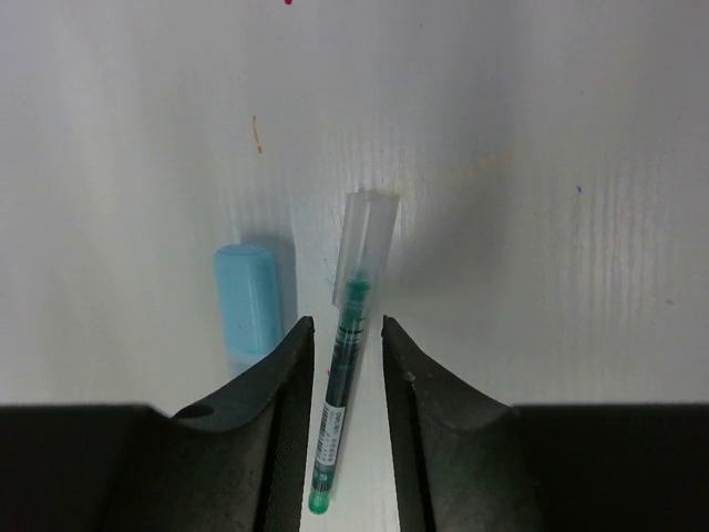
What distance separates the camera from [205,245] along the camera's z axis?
17.8 cm

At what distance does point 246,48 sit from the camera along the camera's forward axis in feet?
0.491

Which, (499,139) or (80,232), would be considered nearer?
(499,139)

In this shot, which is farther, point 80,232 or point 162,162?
point 80,232

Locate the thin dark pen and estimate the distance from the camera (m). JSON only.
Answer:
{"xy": [338, 411], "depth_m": 0.168}

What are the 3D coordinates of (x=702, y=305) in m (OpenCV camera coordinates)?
(0.103, 0.011, 0.125)

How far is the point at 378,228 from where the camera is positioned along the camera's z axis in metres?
0.151

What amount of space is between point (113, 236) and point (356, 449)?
142 mm

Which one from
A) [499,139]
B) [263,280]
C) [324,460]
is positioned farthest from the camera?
[324,460]

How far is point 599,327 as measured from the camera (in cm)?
13.6

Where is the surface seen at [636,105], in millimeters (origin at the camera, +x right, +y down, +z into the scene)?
(78, -44, 118)

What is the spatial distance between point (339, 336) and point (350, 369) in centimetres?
1.4

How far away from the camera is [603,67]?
11.8 centimetres

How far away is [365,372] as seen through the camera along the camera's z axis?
0.169 meters

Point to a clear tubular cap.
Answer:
(368, 227)

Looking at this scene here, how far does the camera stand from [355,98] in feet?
0.466

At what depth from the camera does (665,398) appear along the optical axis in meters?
0.135

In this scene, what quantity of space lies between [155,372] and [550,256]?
0.181 m

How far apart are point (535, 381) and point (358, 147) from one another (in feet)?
0.329
